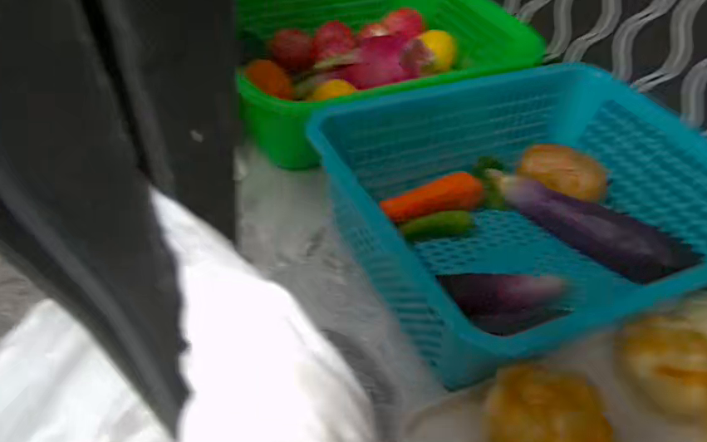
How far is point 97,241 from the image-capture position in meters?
0.068

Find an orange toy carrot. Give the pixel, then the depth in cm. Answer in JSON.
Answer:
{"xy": [432, 194], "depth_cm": 56.7}

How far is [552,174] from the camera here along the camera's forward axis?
608mm

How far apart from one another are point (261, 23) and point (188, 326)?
69.1cm

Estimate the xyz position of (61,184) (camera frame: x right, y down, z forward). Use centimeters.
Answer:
(-3.6, -0.4, 6.4)

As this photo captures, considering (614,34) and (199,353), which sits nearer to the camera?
(199,353)

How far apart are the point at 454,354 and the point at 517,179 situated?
0.874 feet

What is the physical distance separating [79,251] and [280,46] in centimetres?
65.7

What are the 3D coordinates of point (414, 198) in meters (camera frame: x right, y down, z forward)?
(0.053, -0.018, 0.562)

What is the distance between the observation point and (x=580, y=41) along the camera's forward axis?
670mm

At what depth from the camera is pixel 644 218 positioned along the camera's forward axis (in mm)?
606

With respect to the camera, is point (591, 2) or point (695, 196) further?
point (591, 2)

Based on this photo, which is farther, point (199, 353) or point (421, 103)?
point (421, 103)

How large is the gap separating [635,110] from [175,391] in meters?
0.621

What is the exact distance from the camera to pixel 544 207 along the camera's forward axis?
0.587 m

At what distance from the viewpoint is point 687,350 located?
1.503 feet

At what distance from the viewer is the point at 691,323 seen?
0.497m

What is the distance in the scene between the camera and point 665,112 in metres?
0.591
